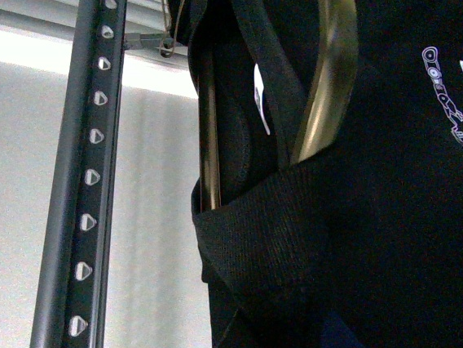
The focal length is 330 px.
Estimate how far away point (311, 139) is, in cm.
7.4
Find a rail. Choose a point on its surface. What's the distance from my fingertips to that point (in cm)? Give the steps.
Where the fingertips would meet: pixel (273, 259), depth ≈ 10.2 cm
Rail: pixel (86, 204), depth ≈ 37.7 cm
Ahead = object depth − fingertip depth = 37.7 − 10.2 = 27.5 cm
Right of the fingertips ≈ -19.0 cm
Down from the fingertips ≈ -1.4 cm
Distance = √(ahead² + right² + down²) = √(27.5² + (-19.0)² + (-1.4)²) = 33.5 cm
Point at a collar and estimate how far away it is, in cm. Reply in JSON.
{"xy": [257, 220], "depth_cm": 7.1}
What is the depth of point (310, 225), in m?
0.07
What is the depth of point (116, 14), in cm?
48.3
